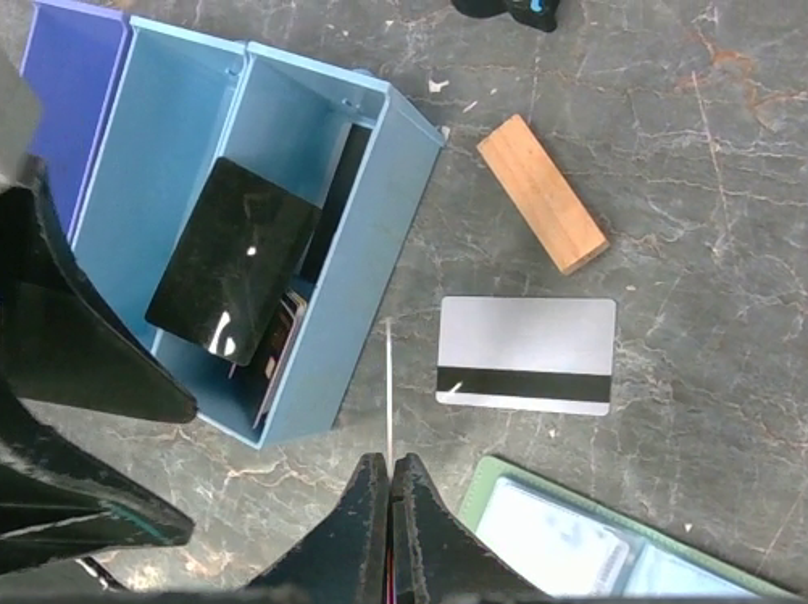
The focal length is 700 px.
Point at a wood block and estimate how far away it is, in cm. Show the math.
Location: (542, 194)
Edge pixels: (496, 129), (588, 262)
Size in pixels = √((588 − 496)² + (262 − 129)²) = 162 px
Physical size ≈ 7.7 cm
Distance = focal length × physical size / size in pixels = 700 × 7.7 / 162 = 33.3 cm
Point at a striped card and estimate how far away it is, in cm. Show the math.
Location: (526, 355)
Edge pixels: (437, 345), (612, 358)
Size in pixels = √((612 − 437)² + (358 − 345)²) = 175 px
Physical size ≈ 8.6 cm
Distance = focal length × physical size / size in pixels = 700 × 8.6 / 175 = 34.4 cm
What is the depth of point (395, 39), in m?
0.36
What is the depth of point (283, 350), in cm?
31.5
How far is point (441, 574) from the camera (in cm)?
8.4
